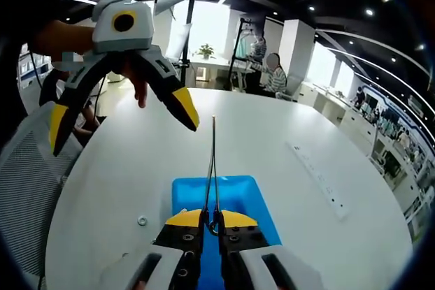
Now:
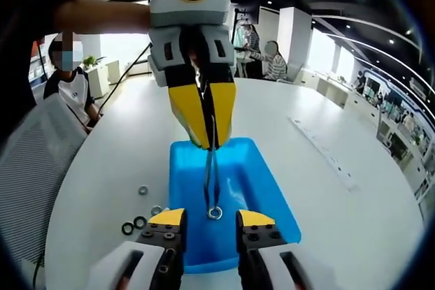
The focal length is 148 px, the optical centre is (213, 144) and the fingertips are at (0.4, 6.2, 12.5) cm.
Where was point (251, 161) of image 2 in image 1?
[249, 195]
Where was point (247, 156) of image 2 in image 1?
[247, 192]
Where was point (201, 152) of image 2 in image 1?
[200, 188]
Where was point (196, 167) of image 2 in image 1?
[196, 201]
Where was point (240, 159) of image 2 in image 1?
[240, 194]
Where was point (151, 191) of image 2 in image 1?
[150, 222]
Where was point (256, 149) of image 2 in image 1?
[255, 184]
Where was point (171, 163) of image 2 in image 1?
[173, 196]
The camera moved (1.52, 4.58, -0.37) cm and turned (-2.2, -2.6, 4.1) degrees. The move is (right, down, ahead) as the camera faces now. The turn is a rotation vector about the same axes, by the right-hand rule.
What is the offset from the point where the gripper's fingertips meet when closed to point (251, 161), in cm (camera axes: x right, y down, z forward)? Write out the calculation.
Match in image 1: (249, 195)
Lens distortion: too large to triangulate
Depth by eye ≈ 21.5 cm
Right of the camera ≈ 5.7 cm
Down from the camera ≈ 2.5 cm
Offset = (right, down, depth) - fingertips = (5.7, 2.5, 21.5) - (0.4, 6.2, 12.5) = (5.3, -3.7, 9.0) cm
Would closing now pinch that exact spot? no
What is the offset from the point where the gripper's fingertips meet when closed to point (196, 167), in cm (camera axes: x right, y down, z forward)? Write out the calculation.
Match in image 1: (196, 201)
Lens distortion: too large to triangulate
Depth by eye ≈ 23.0 cm
Right of the camera = (x - centre x) · depth / focal length = (196 - 213) · 23.0 / 148 = -2.6 cm
Down from the camera = (y - centre y) · depth / focal length = (167 - 144) · 23.0 / 148 = 3.6 cm
Offset = (right, down, depth) - fingertips = (-2.6, 3.6, 23.0) - (0.4, 6.2, 12.5) = (-3.0, -2.6, 10.5) cm
Would closing now pinch that exact spot? no
